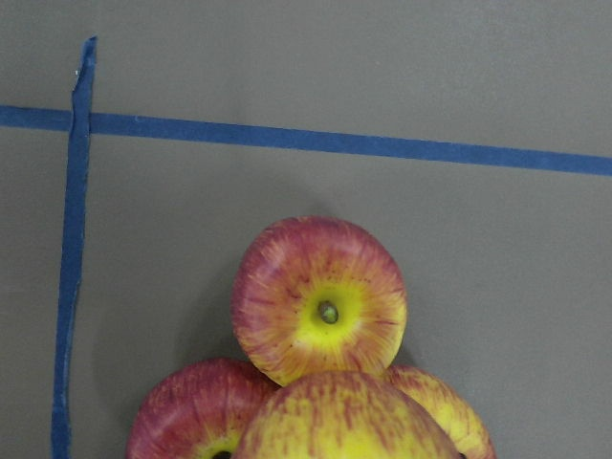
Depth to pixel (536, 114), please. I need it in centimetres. Around 22.4 centimetres.
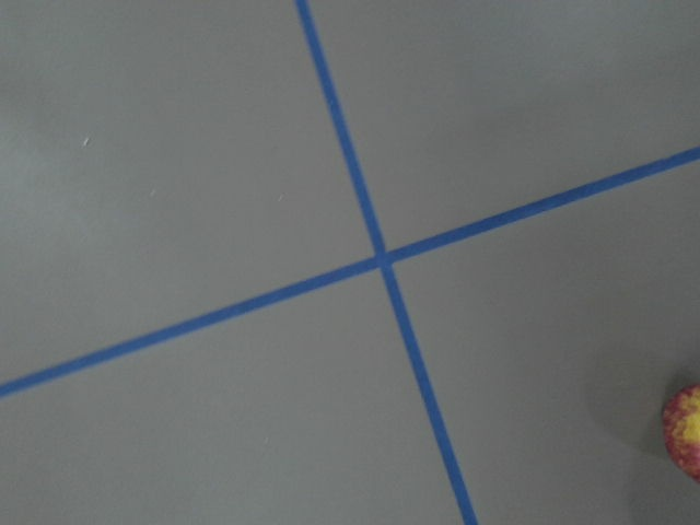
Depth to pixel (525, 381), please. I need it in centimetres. Around 38.6 centimetres.
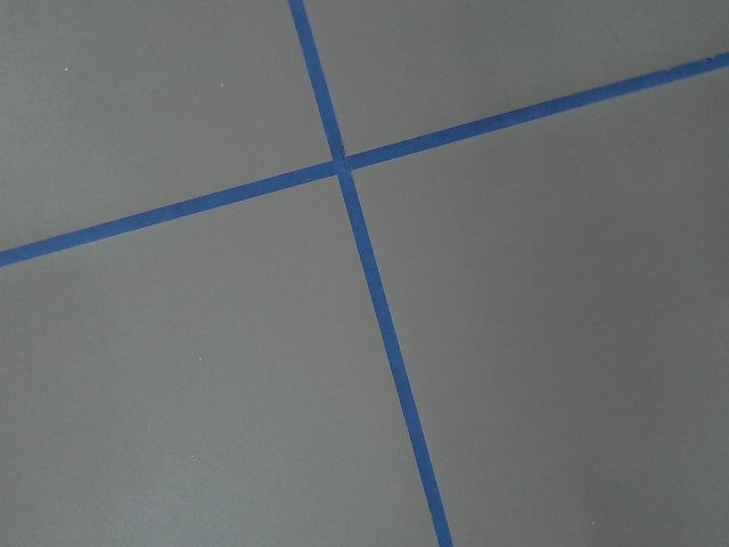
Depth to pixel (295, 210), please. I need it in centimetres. Around 35.7 centimetres.
